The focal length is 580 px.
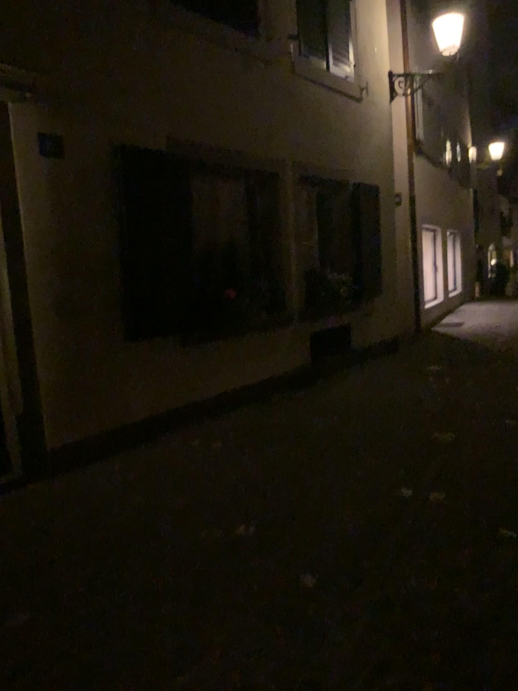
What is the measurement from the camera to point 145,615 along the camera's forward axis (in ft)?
8.26

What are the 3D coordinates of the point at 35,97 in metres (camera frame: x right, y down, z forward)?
(-1.49, -1.61, 3.92)

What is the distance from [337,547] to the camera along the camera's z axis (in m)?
3.00

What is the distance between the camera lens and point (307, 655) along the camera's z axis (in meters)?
2.26

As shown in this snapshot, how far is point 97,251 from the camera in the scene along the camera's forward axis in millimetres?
4410

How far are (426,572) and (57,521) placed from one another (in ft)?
6.75

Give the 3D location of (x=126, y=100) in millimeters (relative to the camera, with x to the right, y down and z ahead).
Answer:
(-1026, -1863, 4570)

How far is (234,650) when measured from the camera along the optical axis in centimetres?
230

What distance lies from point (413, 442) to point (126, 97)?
137 inches

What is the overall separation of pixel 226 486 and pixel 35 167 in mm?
2487

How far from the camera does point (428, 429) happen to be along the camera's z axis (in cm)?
475

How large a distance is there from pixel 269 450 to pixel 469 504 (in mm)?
1525

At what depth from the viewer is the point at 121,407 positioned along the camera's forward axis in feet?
15.3

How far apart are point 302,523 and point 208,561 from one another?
2.05 ft

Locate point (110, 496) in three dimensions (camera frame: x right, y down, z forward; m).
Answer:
(-0.93, 1.00, 3.70)

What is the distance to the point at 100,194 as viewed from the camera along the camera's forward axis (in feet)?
14.5

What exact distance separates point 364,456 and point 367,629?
1.94 metres

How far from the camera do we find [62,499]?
3.68 meters
